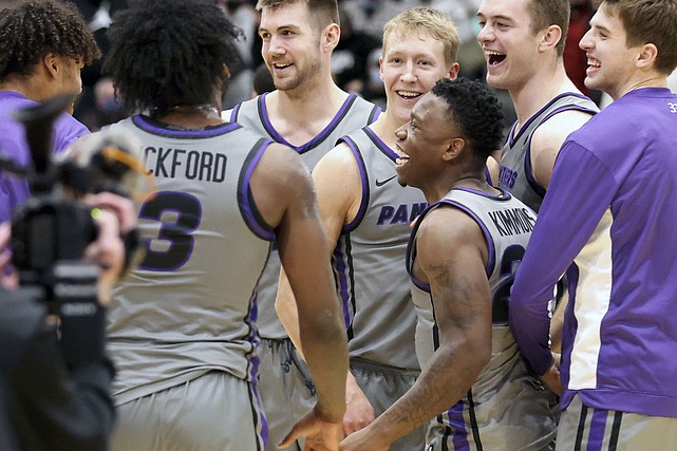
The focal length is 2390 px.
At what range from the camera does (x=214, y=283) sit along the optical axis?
6685mm

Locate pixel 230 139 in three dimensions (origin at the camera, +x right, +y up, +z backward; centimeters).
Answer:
(-30, 24, -665)

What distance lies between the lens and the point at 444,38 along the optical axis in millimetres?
9631

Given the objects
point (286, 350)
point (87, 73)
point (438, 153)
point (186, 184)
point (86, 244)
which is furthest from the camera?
point (87, 73)

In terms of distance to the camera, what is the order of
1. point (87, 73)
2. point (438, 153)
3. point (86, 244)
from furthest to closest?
1. point (87, 73)
2. point (438, 153)
3. point (86, 244)

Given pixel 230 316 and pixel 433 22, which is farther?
pixel 433 22

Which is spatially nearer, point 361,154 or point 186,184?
point 186,184

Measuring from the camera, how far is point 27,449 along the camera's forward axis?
13.9 feet

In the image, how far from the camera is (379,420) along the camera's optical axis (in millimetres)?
7605

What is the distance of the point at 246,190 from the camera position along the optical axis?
259 inches

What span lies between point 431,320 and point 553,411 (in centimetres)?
52

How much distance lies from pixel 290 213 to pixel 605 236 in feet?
3.51

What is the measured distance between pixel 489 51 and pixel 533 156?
941 mm

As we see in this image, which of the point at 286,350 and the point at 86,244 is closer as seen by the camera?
the point at 86,244

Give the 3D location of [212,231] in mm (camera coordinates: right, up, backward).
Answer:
(-347, -17, -6603)

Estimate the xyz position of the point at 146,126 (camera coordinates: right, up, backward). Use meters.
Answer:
(-0.55, 0.28, -6.80)

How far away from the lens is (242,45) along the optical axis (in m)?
21.9

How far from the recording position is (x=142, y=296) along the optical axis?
6.67 metres

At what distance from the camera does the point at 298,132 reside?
401 inches

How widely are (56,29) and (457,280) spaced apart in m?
1.99

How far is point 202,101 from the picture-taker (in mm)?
6853

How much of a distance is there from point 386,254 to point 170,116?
7.44ft

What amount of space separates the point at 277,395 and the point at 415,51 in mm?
1479
